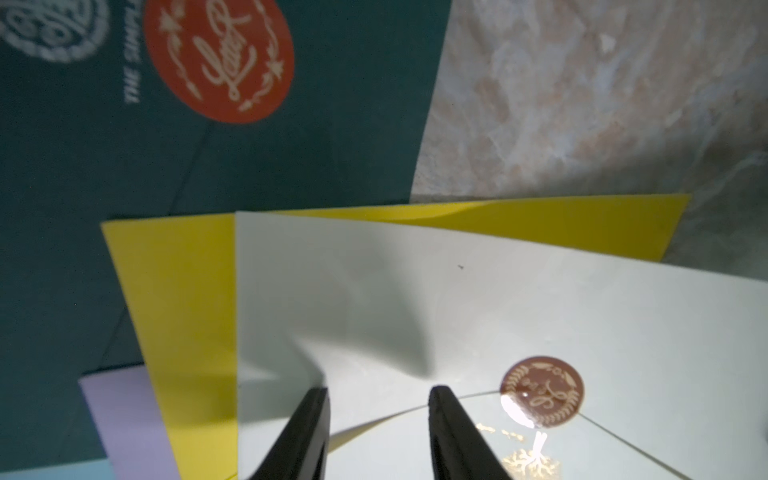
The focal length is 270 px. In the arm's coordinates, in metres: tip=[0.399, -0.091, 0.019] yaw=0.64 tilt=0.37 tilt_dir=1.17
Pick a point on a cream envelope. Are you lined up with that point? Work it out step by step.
Cream envelope: pixel (382, 311)
Going straight down, the gripper lands at: (369, 371)
Error right in the picture ≈ 0.006 m
Error up in the picture ≈ 0.023 m
Picture right, in the arm's axes = (cos(yaw), sin(yaw)) = (cos(0.64), sin(0.64)) = (0.802, 0.597)
Picture up, in the arm's axes = (-sin(yaw), cos(yaw)) = (-0.597, 0.802)
Move = error right × picture right + error up × picture up = 0.006 × (0.802, 0.597) + 0.023 × (-0.597, 0.802) = (-0.009, 0.022) m
Target = tip + move = (0.399, -0.091) + (-0.009, 0.022) = (0.390, -0.069) m
Distance to move = √((-0.009)² + 0.022²) = 0.024 m
Lined up (within 0.02 m)? 0.024 ≥ 0.02, so no
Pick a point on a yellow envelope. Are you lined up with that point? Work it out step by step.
Yellow envelope: pixel (172, 255)
Going straight down, the gripper lands at: (369, 371)
Error right in the picture ≈ -0.059 m
Error up in the picture ≈ 0.049 m
Picture right, in the arm's axes = (cos(yaw), sin(yaw)) = (cos(0.64), sin(0.64)) = (0.802, 0.597)
Picture up, in the arm's axes = (-sin(yaw), cos(yaw)) = (-0.597, 0.802)
Move = error right × picture right + error up × picture up = -0.059 × (0.802, 0.597) + 0.049 × (-0.597, 0.802) = (-0.077, 0.004) m
Target = tip + move = (0.399, -0.091) + (-0.077, 0.004) = (0.322, -0.087) m
Distance to move = √((-0.077)² + 0.004²) = 0.077 m
Lined up (within 0.02 m)? 0.077 ≥ 0.02, so no
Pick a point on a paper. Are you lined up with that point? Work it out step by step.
Paper: pixel (118, 392)
Going straight down, the gripper lands at: (369, 371)
Error right in the picture ≈ -0.084 m
Error up in the picture ≈ 0.006 m (as if seen from straight overhead; perspective puts the point's pixel below the landing spot)
Picture right, in the arm's axes = (cos(yaw), sin(yaw)) = (cos(0.64), sin(0.64)) = (0.802, 0.597)
Picture up, in the arm's axes = (-sin(yaw), cos(yaw)) = (-0.597, 0.802)
Move = error right × picture right + error up × picture up = -0.084 × (0.802, 0.597) + 0.006 × (-0.597, 0.802) = (-0.071, -0.045) m
Target = tip + move = (0.399, -0.091) + (-0.071, -0.045) = (0.328, -0.136) m
Distance to move = √((-0.071)² + (-0.045)²) = 0.084 m
Lined up (within 0.02 m)? 0.084 ≥ 0.02, so no
